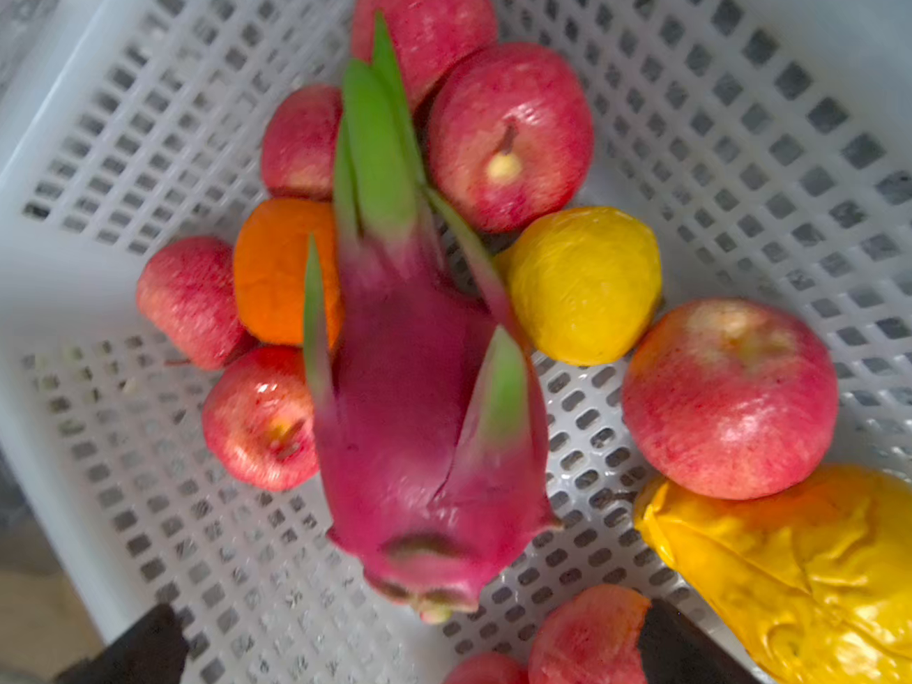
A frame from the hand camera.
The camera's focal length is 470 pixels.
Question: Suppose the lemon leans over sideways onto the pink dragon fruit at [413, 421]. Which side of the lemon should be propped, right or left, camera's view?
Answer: left

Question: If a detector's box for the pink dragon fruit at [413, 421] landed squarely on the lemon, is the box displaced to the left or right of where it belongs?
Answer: right

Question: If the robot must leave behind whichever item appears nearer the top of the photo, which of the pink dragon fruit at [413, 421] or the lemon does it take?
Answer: the pink dragon fruit

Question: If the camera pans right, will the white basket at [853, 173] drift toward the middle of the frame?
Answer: yes

